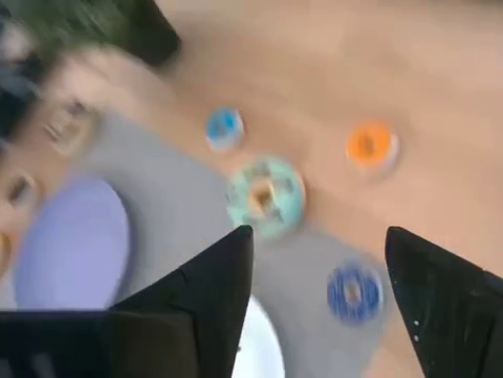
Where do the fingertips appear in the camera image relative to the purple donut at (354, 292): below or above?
above
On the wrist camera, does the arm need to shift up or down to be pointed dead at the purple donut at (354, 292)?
down
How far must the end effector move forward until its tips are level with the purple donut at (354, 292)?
0.152 m
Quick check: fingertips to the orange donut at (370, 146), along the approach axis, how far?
0.217 m
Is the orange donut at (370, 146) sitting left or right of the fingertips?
right
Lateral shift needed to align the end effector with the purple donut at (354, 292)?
right: 0.043 m
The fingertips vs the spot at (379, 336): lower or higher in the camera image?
higher
